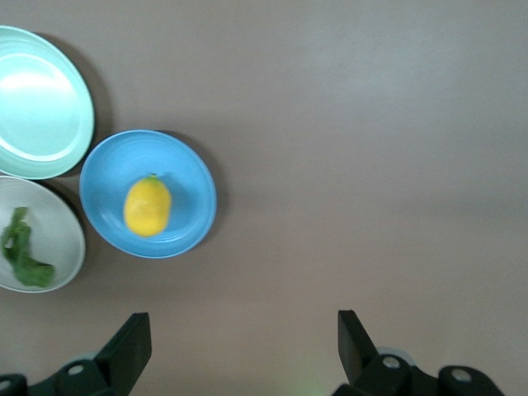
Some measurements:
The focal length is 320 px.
Input: Which side of the lemon would you tap to send it toward the middle of the picture, left or right?
Output: Left.
Input: Relative to the lemon, is the camera's pointing error a leftward one?
Output: No.
